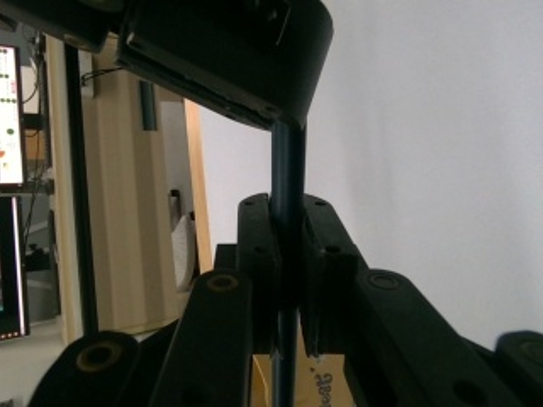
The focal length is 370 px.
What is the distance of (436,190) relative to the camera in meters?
0.214

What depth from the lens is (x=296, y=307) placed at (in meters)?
0.091

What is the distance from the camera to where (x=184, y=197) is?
2.177 meters

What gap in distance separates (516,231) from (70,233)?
53.93 inches

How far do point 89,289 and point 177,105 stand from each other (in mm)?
1428

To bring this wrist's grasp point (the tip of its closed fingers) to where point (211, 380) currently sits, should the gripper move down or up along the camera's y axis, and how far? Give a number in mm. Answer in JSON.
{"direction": "down", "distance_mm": 17}

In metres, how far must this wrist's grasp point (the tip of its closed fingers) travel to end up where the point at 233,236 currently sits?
0.318

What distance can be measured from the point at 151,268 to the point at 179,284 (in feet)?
2.029

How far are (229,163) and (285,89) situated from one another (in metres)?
0.355

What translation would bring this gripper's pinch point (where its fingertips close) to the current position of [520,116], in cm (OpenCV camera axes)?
(11.3, -4.7, 6.5)

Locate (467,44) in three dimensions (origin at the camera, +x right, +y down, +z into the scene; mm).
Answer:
(100, -82, 195)

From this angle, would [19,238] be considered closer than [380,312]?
No

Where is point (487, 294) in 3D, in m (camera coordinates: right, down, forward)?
(0.110, 0.046, 0.195)

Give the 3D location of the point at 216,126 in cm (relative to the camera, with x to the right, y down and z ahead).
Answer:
(-6.8, -9.5, 44.6)

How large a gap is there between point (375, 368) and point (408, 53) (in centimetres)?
20.4

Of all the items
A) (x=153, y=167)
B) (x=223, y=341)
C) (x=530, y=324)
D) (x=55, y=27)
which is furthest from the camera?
(x=153, y=167)

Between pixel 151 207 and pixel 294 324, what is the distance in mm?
1487

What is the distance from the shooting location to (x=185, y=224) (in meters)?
1.981

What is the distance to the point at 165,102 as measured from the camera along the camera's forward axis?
7.659 feet

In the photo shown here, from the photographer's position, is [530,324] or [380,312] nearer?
[380,312]

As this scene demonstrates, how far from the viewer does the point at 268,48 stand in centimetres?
7.0

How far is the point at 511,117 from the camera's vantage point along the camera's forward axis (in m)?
0.181

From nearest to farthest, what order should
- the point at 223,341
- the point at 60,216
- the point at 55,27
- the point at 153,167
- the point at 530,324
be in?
the point at 223,341 < the point at 55,27 < the point at 530,324 < the point at 60,216 < the point at 153,167

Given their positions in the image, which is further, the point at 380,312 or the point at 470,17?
the point at 470,17

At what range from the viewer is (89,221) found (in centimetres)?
104.8

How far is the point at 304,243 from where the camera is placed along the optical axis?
87 mm

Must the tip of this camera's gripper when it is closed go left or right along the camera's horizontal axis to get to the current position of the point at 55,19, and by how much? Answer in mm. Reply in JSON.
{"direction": "left", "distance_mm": 48}
